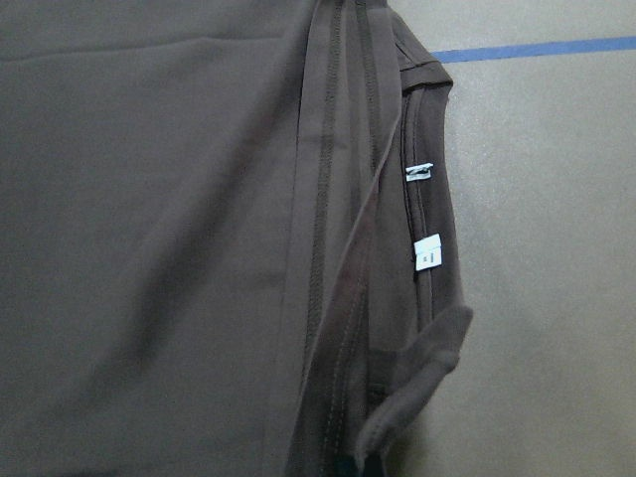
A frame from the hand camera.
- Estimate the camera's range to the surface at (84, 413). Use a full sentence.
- The depth at the surface at (84, 413) is 213mm.
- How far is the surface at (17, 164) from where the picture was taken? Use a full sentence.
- From the viewpoint of this photo, the surface at (17, 164) is 283mm away.
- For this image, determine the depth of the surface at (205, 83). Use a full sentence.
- The distance from the camera to the surface at (205, 83) is 297mm.
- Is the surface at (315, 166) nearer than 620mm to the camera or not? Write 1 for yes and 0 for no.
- 1
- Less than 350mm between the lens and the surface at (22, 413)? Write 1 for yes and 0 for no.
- 1
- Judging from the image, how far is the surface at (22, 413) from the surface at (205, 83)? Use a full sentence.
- As the crow flies, the surface at (22, 413) to the surface at (205, 83) is 210mm.
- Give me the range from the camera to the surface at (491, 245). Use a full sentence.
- From the viewpoint of this photo, the surface at (491, 245) is 232mm away.
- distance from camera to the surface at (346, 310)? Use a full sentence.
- From the viewpoint of this photo, the surface at (346, 310) is 212mm away.
